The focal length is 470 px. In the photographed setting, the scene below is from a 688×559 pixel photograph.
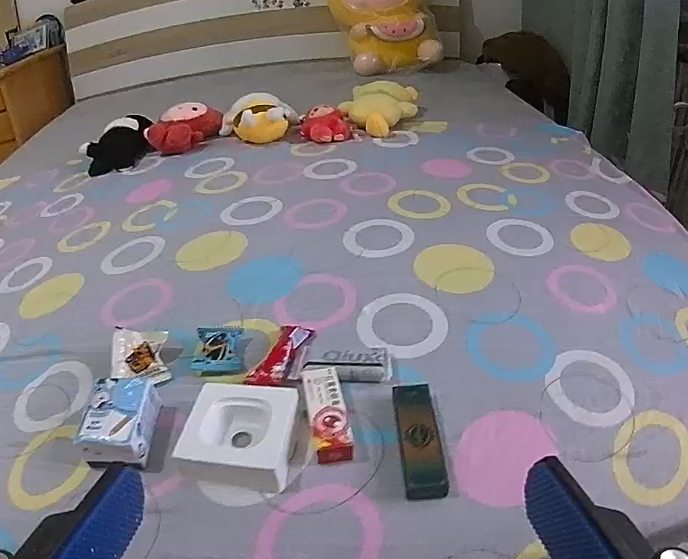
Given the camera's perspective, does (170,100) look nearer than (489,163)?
No

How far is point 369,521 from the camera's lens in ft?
1.12

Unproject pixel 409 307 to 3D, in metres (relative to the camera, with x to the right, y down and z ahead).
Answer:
(0.078, 0.033, 0.566)

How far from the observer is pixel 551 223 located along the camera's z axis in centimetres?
72.0

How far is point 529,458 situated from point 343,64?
1.79m

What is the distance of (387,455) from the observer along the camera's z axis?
39.5 centimetres

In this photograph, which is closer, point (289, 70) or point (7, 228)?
point (7, 228)

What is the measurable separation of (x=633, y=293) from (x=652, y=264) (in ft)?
0.33

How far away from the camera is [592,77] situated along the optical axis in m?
1.22

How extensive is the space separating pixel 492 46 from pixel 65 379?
1.82 meters

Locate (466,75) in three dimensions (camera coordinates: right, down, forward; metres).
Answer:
(0.454, -0.771, 1.615)

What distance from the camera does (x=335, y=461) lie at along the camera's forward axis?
0.39m

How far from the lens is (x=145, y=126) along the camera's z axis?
1.16 meters

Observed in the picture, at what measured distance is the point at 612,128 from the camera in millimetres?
1185

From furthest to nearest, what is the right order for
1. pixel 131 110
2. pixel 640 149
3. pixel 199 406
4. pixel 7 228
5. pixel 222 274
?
1. pixel 131 110
2. pixel 640 149
3. pixel 7 228
4. pixel 222 274
5. pixel 199 406

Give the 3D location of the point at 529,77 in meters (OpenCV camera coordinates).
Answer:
(0.682, -0.764, 1.551)

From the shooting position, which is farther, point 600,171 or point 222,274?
point 600,171

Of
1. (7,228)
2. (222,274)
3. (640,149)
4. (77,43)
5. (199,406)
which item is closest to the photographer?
(199,406)

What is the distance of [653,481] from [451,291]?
0.33 metres

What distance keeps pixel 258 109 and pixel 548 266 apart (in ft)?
2.44

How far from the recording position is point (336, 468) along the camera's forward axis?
384mm

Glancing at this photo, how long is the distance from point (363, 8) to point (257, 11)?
19.97 inches

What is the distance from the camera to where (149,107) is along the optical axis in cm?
153.6
